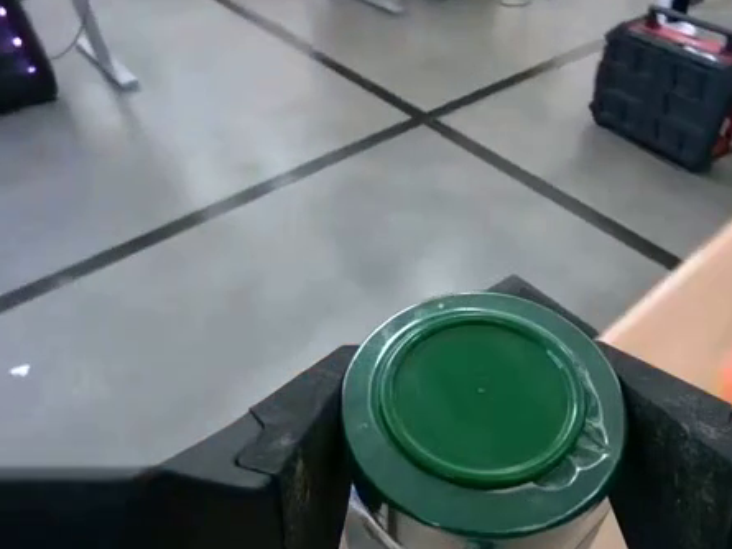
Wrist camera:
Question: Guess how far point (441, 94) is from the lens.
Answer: 94.0 in.

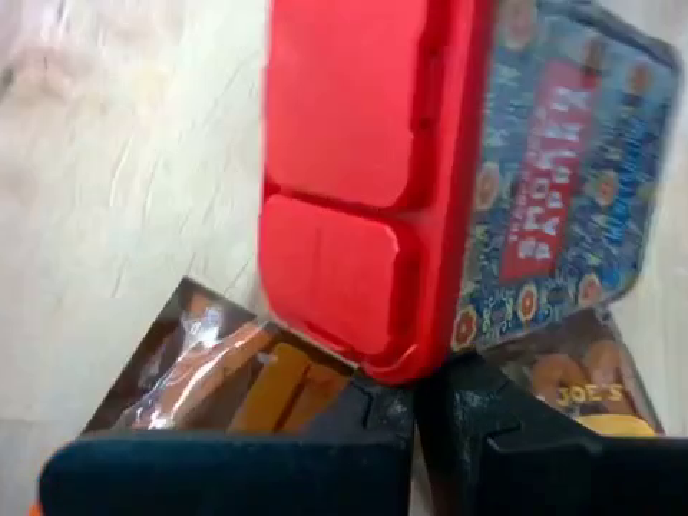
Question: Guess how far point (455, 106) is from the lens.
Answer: 2.7 in.

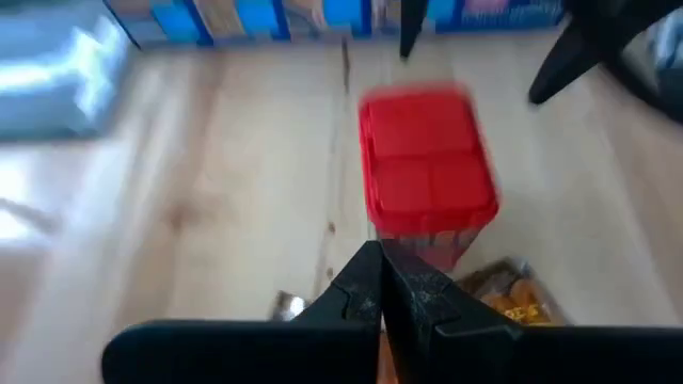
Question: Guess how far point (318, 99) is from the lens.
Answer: 10.0 in.

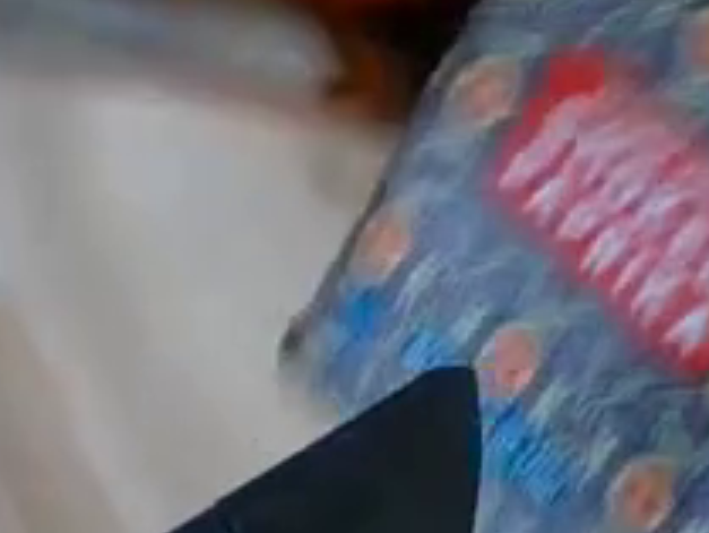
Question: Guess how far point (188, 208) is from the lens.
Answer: 9.1 in.

